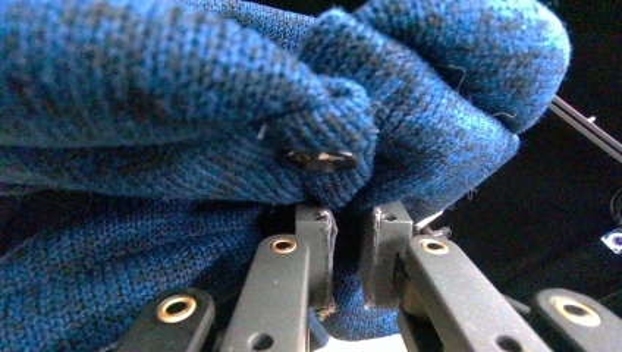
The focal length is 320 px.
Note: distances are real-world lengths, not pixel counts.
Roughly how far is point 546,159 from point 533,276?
1.484 feet

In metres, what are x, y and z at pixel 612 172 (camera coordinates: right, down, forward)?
(0.976, -0.013, 1.025)

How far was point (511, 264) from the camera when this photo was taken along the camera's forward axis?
1.21 meters

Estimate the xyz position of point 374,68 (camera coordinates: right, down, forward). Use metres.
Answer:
(0.013, -0.021, 0.063)

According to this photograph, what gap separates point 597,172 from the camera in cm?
103.7

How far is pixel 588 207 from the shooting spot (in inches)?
42.26

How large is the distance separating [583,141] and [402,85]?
129.4 centimetres

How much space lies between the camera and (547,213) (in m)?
1.12

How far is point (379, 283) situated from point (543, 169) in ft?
4.17

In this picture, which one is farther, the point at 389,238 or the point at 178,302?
the point at 389,238

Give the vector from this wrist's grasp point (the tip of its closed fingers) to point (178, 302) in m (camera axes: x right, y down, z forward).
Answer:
(-0.033, 0.015, -0.057)

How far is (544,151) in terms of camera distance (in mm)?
1067

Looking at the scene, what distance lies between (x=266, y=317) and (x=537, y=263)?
143.6cm

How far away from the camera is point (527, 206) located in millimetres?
1133

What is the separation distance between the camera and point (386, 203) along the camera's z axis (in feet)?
0.27

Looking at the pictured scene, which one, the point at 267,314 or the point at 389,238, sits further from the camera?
the point at 389,238

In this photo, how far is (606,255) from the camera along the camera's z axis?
3.553ft

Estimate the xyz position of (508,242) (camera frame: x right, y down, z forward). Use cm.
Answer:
(74.1, 25.0, 118.9)

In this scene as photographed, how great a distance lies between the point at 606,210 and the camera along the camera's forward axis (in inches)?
41.65

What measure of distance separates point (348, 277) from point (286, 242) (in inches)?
1.24

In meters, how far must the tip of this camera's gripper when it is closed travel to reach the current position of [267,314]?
0.07

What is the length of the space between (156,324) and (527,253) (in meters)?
1.42
